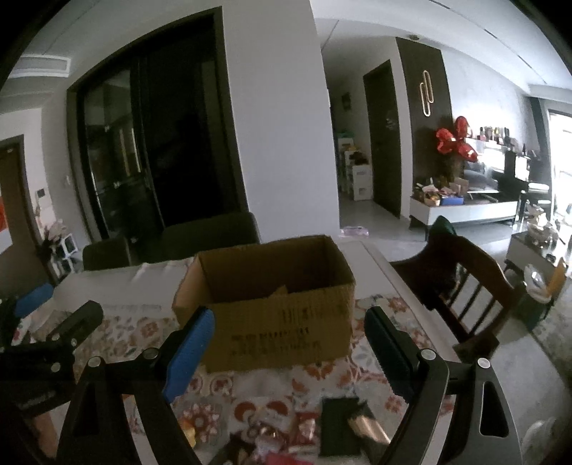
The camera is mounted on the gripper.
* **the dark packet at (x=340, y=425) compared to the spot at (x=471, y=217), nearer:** the dark packet at (x=340, y=425)
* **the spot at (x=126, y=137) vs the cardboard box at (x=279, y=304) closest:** the cardboard box at (x=279, y=304)
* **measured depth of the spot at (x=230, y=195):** 1.5 m
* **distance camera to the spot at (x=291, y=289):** 0.4 m
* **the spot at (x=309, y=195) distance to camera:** 1.4 m
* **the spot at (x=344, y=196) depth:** 3.8 m
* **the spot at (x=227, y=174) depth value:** 1.4 m
